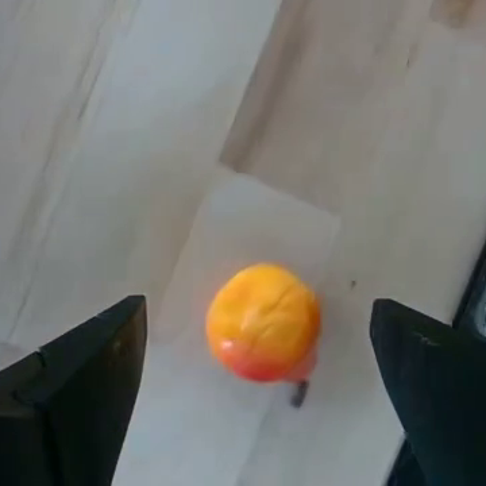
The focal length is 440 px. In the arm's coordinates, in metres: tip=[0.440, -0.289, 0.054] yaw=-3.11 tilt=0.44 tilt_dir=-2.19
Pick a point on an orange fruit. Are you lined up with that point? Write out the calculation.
Orange fruit: at (263, 309)
Spot straight below the gripper: (253, 320)
Offset right in the picture: about 0.004 m
Offset up in the picture: about 0.002 m
Picture right, in the arm's axes = (cos(yaw), sin(yaw)) = (cos(-3.11), sin(-3.11)) = (-1.000, -0.032)
Picture up, in the arm's axes = (-sin(yaw), cos(yaw)) = (0.032, -1.000)
Move = offset right * picture right + offset up * picture up = 0.004 * (-1.000, -0.032) + 0.002 * (0.032, -1.000) = (-0.004, -0.002) m
New position = tip + move = (0.440, -0.289) + (-0.004, -0.002) = (0.436, -0.291) m
Length of the move = sqrt((-0.004)^2 + (-0.002)^2) = 0.004 m
Lined up (within 0.02 m)? 0.004 < 0.02, so yes
